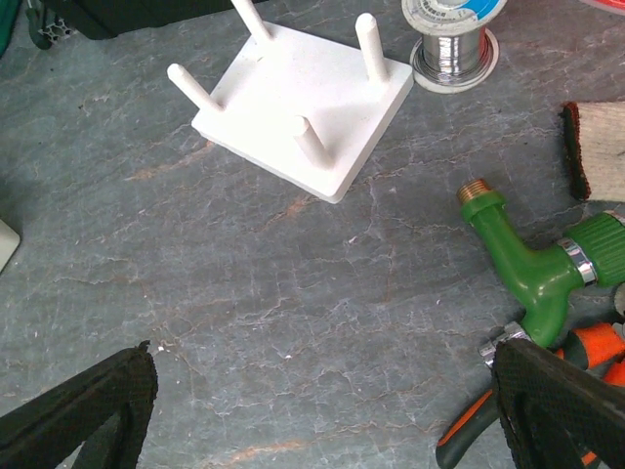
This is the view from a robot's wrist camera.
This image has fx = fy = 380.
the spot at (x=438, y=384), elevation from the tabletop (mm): 0
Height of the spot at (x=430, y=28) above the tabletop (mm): 61
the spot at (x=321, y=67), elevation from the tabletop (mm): 15
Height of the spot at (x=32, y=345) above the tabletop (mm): 0
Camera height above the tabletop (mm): 264
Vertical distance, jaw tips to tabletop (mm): 168
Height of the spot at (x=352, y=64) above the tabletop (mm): 16
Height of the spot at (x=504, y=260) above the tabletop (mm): 21
